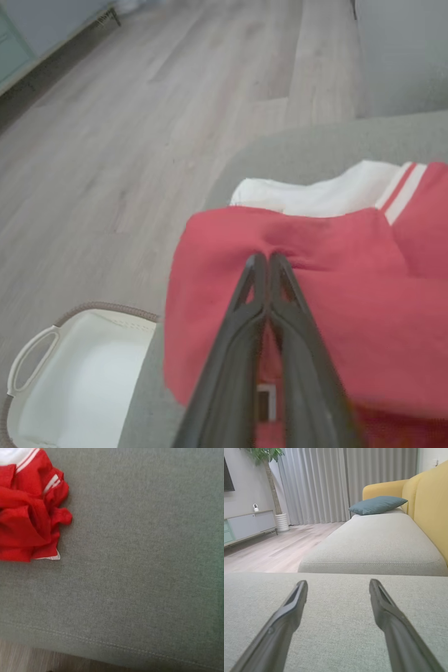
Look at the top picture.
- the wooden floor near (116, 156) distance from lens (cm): 118.9
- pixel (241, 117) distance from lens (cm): 109.7
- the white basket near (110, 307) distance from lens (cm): 53.3
